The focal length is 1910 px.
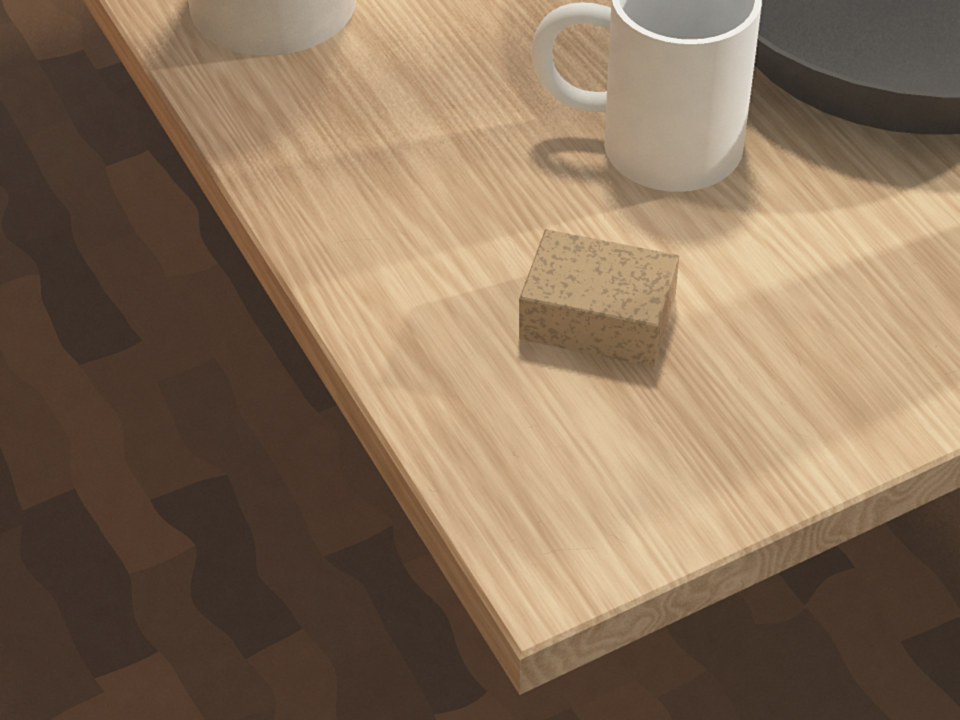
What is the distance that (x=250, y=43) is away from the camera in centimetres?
97.9

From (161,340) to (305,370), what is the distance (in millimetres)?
148

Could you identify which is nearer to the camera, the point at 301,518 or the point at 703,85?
the point at 703,85

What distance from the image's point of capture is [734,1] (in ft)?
2.932

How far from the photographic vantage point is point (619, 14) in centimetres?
86.0

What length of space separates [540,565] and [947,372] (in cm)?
20.7

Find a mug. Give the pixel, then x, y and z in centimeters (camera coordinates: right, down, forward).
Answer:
[665,85], at (8.4, -12.4, 86.6)

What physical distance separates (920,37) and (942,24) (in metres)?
0.016

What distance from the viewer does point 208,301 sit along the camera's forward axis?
6.208ft

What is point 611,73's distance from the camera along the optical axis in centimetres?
89.2

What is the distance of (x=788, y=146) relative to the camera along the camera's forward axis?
0.934 m

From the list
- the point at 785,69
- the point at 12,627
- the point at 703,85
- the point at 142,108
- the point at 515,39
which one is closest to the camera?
the point at 703,85

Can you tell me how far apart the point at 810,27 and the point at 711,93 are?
0.468 ft

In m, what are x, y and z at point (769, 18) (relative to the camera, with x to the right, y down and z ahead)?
(0.150, -0.177, 0.992)

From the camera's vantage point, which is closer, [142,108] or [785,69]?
[785,69]

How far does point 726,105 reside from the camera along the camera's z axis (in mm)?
881

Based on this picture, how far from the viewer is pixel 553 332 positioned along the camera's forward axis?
2.765 ft

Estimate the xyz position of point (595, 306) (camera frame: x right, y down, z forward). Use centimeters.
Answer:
(5.0, -2.3, 82.8)
